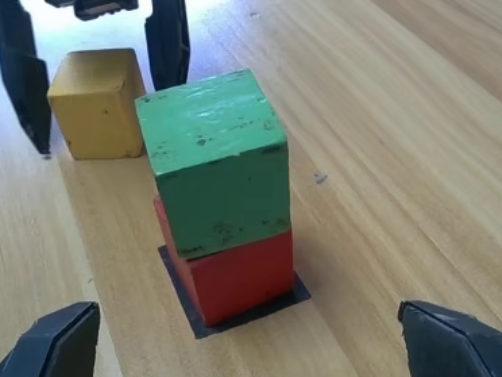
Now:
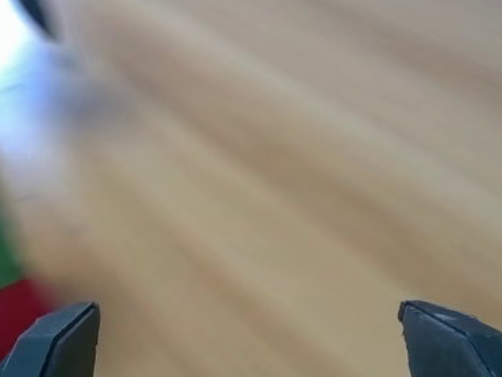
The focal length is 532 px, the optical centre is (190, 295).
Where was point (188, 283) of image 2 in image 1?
[433, 264]
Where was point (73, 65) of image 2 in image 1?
[307, 0]
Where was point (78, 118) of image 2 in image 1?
[311, 60]
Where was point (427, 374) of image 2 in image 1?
on the gripper
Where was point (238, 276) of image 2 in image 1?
[497, 264]
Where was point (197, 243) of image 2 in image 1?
[447, 218]
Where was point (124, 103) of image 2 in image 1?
[365, 45]
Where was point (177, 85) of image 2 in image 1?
[429, 27]
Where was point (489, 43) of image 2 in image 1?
out of view
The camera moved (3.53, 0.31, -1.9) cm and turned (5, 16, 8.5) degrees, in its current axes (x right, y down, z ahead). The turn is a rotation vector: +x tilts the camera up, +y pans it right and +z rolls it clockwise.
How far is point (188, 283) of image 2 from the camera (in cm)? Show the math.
Same point in image 1: (433, 264)
Lens distortion: small
Without the rotation = (433, 264) rotated by (-5, -16, -8.5) degrees = (267, 289)
Shift in x = 267 - 188 = 79 px
Pixels from centre = 267 - 190 = 77 px
Depth = (focal length * move right - pixels from centre * move ahead) / shift = (532 * 3.53 - 77 * (-1.9)) / 79 = (1877.96 - (-146.3)) / 79 = 2024.26 / 79 = 25.6 cm
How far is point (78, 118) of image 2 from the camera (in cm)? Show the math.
Same point in image 1: (311, 60)
Lens distortion: small
Without the rotation = (311, 60) rotated by (-5, -16, -8.5) degrees = (129, 113)
Shift in x = 129 - 78 = 51 px
Pixels from centre = 129 - 190 = -61 px
Depth = (focal length * move right - pixels from centre * move ahead) / shift = (532 * 3.53 - (-61) * (-1.9)) / 51 = (1877.96 - 115.9) / 51 = 1762.06 / 51 = 34.6 cm
